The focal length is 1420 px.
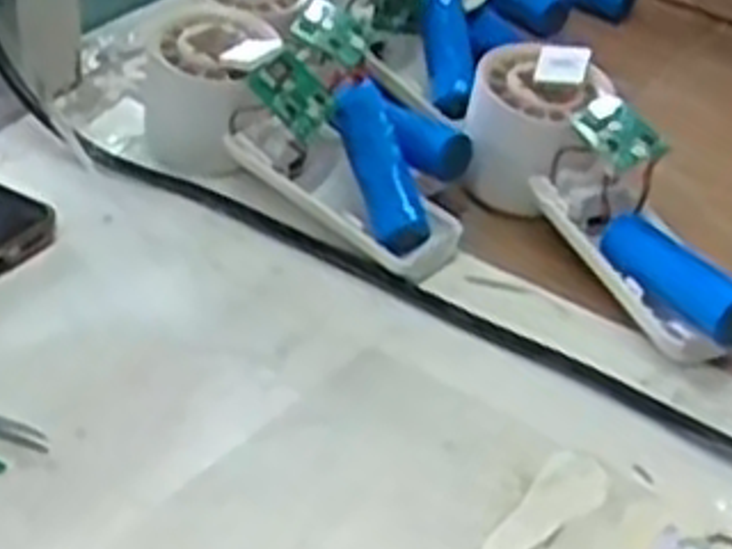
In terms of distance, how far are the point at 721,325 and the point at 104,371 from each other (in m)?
0.220

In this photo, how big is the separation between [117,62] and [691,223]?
0.918ft

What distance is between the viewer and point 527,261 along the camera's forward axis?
1.908 ft

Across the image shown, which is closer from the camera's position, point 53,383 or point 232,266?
point 53,383

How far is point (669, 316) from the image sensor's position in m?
0.532

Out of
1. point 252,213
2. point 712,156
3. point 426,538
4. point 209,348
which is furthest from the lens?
point 712,156

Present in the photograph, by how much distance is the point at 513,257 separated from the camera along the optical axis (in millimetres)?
585

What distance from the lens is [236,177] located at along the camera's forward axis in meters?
0.594

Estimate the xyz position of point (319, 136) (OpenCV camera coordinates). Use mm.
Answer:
(-19, -57, 591)

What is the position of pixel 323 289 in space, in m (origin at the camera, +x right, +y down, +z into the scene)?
(-0.016, 0.006, 0.553)

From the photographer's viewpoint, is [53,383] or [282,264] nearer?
[53,383]

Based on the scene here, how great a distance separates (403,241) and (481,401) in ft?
0.265

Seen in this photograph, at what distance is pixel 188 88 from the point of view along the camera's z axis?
23.23 inches

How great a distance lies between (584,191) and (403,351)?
10.5 cm

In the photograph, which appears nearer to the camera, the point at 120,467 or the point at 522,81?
the point at 120,467

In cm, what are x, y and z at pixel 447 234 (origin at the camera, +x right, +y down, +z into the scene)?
(3.2, -1.6, 56.8)

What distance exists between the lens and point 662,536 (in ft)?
1.515

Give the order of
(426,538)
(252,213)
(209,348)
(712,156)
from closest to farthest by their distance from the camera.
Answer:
(426,538) → (209,348) → (252,213) → (712,156)

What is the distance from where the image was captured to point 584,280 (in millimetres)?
564

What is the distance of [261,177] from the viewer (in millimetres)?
582

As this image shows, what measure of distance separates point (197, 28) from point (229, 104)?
0.149ft

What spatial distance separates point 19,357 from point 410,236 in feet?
0.516

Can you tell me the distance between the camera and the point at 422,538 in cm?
45.4
